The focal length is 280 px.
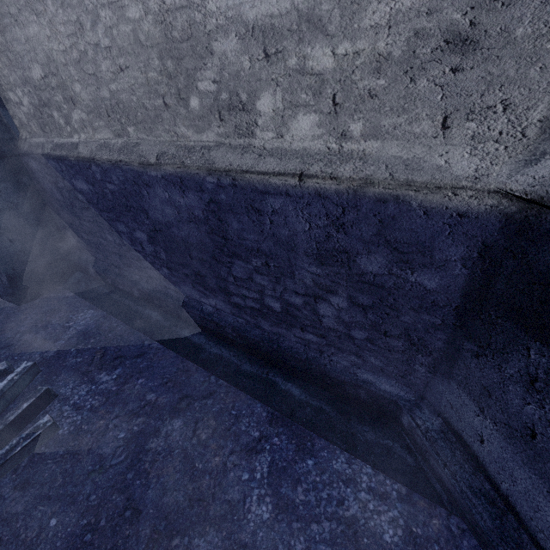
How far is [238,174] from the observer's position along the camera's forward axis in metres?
2.22

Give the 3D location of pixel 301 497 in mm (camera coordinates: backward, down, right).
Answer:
(-2391, 1931, 228)

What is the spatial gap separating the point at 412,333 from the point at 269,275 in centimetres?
133

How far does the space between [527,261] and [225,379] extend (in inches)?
120

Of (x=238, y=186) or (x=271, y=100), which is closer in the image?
(x=271, y=100)

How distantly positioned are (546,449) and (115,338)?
15.2 ft

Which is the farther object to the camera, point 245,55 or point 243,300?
point 243,300

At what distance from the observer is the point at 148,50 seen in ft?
7.49

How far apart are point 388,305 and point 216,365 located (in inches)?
91.9

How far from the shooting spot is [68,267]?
5.36 metres

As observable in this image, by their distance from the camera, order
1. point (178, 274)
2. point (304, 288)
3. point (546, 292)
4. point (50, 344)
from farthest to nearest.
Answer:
point (50, 344) > point (178, 274) > point (304, 288) > point (546, 292)

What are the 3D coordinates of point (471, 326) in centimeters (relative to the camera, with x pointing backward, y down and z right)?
(-182, 34, 130)

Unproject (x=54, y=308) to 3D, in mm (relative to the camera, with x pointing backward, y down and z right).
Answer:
(-4777, 575, -3829)

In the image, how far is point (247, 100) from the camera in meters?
2.04

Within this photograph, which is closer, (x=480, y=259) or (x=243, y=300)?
(x=480, y=259)

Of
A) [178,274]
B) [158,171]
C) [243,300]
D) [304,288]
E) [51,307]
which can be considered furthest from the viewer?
[51,307]

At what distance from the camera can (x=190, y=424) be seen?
9.75ft

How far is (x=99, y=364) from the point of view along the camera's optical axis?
12.2 ft

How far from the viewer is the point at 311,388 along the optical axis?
10.4ft

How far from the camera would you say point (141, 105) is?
2643 mm

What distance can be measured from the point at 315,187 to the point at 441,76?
0.86 metres

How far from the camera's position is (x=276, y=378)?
3.32 meters

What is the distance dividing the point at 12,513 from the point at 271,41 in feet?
14.1
